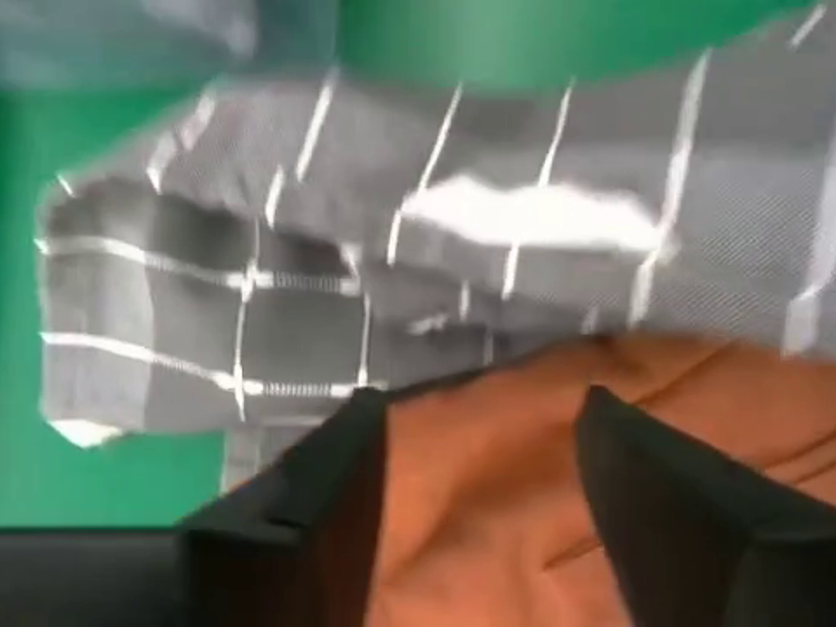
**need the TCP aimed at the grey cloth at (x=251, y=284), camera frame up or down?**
Up

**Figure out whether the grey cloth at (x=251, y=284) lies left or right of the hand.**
Left

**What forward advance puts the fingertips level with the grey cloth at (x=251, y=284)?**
~0.035 meters

